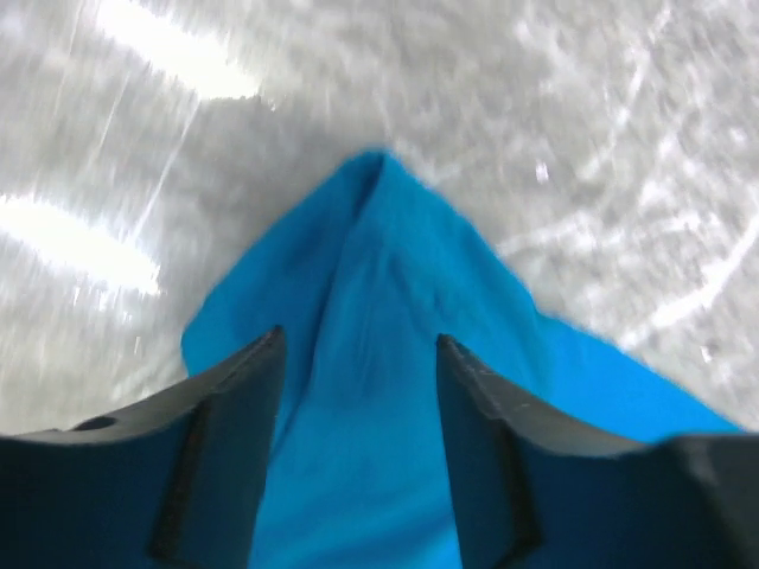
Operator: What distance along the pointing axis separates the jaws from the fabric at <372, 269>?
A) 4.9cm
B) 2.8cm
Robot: A)
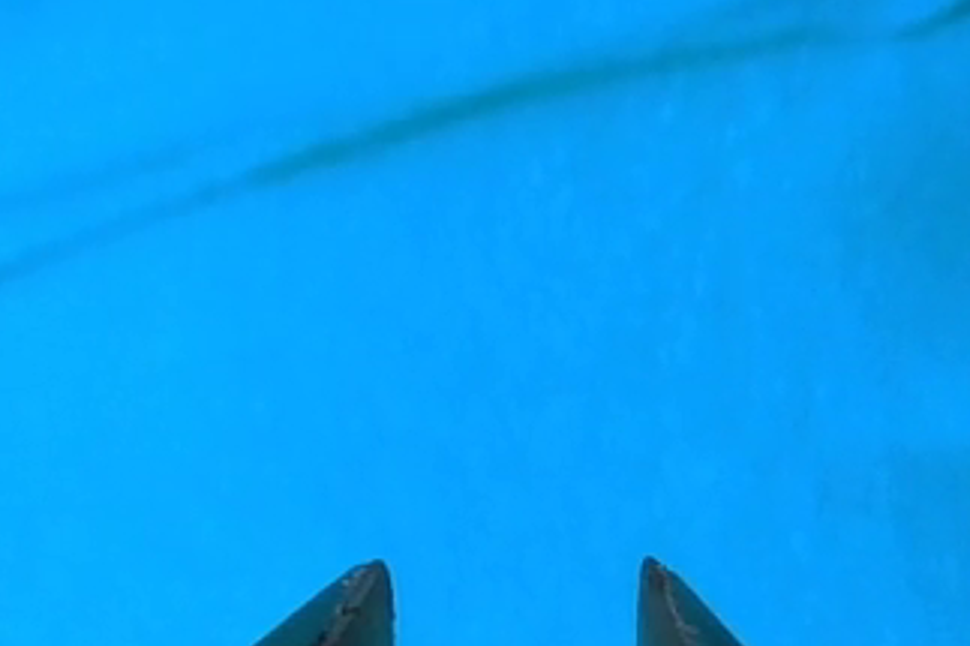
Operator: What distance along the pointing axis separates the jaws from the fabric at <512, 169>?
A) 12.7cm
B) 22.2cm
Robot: A)
